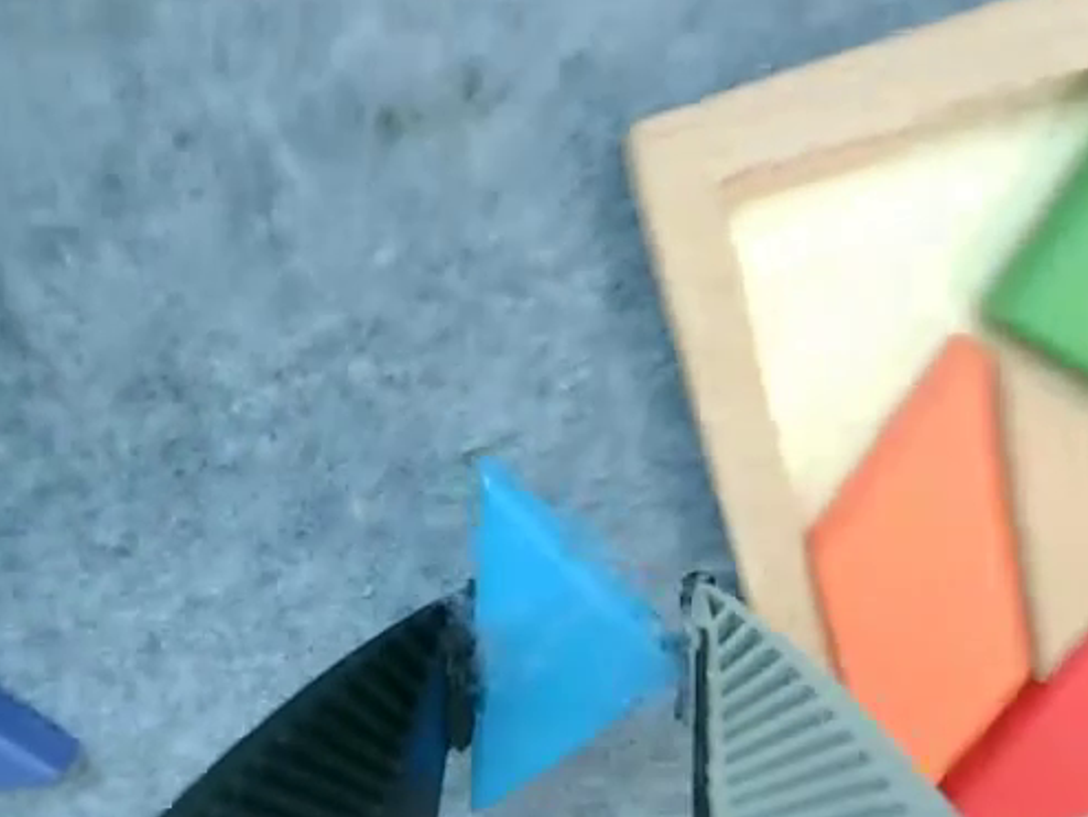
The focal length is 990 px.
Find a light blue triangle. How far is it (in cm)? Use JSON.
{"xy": [527, 567], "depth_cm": 12.3}
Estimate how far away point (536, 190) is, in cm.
12.4
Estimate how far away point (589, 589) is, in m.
0.122
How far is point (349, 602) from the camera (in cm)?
14.6
